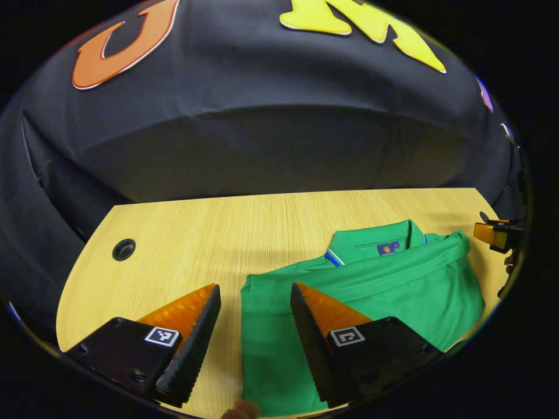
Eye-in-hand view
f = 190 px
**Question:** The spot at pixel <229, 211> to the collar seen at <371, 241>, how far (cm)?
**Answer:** Around 24 cm, point to point.

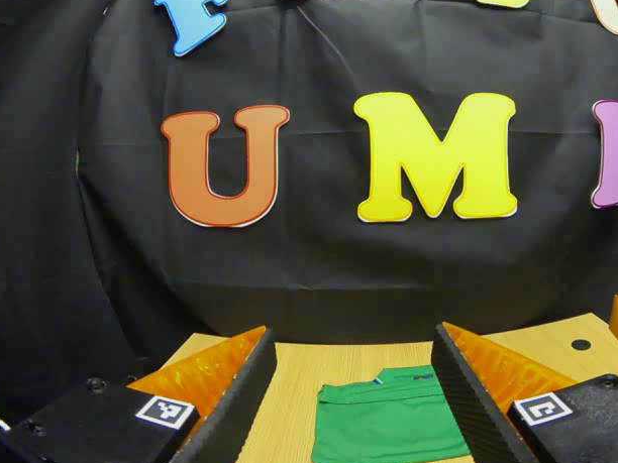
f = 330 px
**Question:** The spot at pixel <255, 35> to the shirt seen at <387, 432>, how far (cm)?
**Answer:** Around 77 cm, point to point.

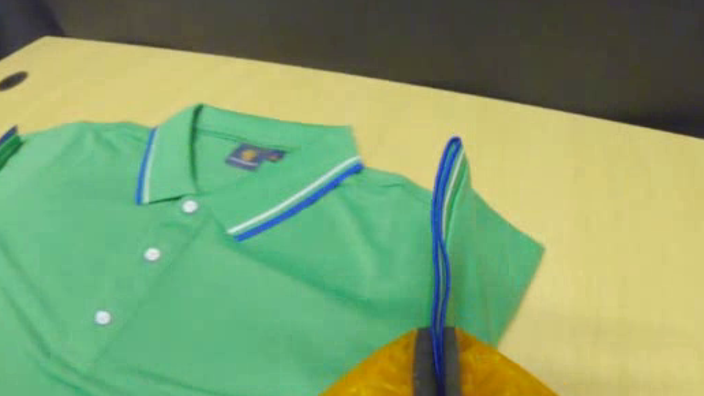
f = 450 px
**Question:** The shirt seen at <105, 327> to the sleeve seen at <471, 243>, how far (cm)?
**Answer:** Around 21 cm, point to point.

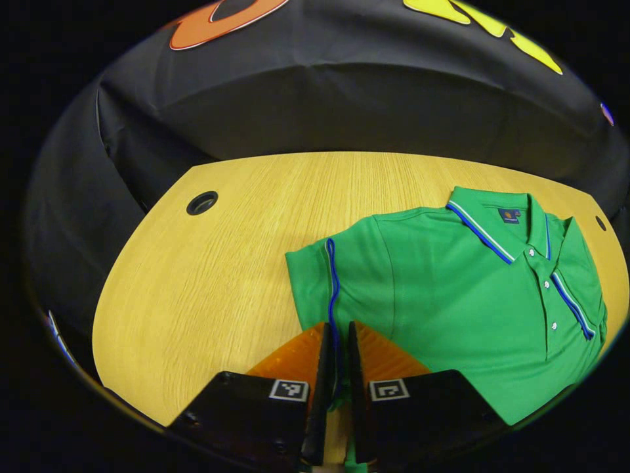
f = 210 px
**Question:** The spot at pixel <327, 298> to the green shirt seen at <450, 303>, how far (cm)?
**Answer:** Around 10 cm, point to point.

